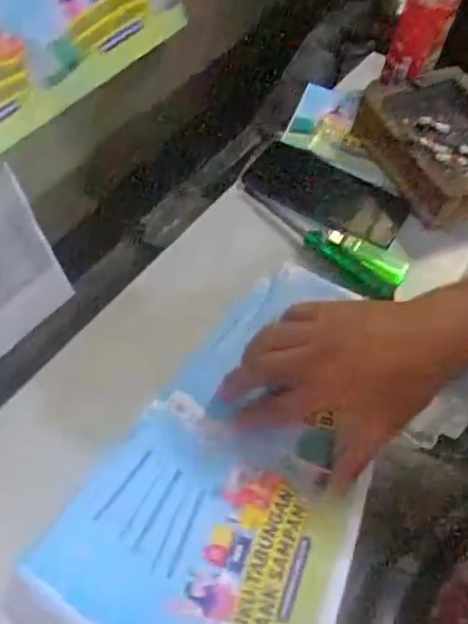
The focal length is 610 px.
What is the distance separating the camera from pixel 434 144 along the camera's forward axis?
25.30 inches

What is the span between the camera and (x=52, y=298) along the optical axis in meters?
0.584

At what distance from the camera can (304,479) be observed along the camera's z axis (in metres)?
0.420

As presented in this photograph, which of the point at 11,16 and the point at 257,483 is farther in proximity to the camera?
the point at 11,16

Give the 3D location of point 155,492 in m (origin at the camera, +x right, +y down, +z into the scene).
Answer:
(-0.053, 0.121, 0.404)

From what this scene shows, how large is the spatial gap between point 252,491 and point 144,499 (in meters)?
0.073

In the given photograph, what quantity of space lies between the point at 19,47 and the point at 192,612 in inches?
16.98

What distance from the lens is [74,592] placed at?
1.191ft

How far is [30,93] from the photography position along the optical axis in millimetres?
492

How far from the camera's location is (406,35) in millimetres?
675

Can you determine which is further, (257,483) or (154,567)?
(257,483)

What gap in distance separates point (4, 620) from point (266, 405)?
219mm

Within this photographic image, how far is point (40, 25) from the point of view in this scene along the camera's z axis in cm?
50.1

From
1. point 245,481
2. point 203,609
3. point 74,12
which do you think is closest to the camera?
point 203,609

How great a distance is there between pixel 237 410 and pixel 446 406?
0.509 ft

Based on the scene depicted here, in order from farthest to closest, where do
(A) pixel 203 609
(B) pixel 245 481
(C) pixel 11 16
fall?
1. (C) pixel 11 16
2. (B) pixel 245 481
3. (A) pixel 203 609

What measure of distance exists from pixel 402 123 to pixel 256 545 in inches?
18.41

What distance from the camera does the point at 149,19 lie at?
0.583 m

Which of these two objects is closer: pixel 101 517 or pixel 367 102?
pixel 101 517

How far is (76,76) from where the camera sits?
528mm

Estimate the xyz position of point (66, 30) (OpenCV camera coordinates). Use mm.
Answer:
(-141, -235, 517)

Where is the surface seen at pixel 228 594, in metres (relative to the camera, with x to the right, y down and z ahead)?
(-0.004, 0.175, 0.371)

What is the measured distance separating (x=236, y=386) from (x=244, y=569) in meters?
0.121
